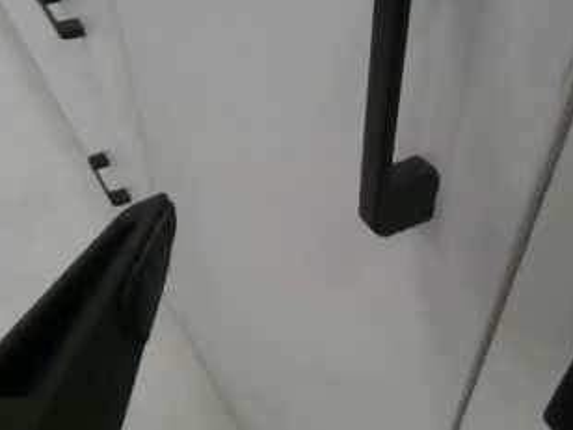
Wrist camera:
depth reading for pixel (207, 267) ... 528 millimetres
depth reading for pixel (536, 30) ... 117 millimetres
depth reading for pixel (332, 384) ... 319 millimetres
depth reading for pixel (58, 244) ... 997 millimetres
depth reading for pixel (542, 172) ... 130 millimetres
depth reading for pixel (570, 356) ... 141 millimetres
